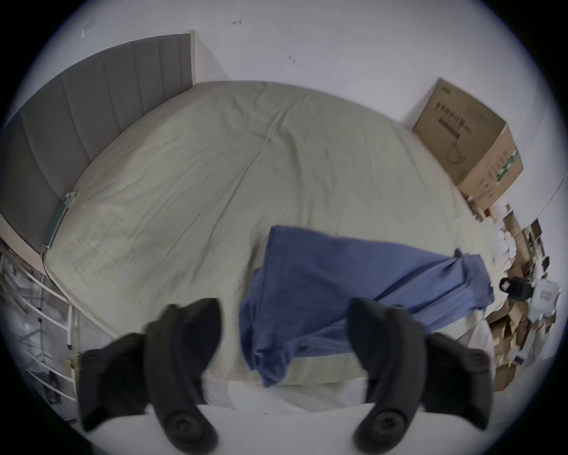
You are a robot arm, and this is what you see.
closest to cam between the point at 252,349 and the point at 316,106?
Looks like the point at 252,349.
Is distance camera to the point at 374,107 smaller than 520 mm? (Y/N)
N
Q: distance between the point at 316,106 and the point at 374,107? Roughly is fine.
I get 584 mm.
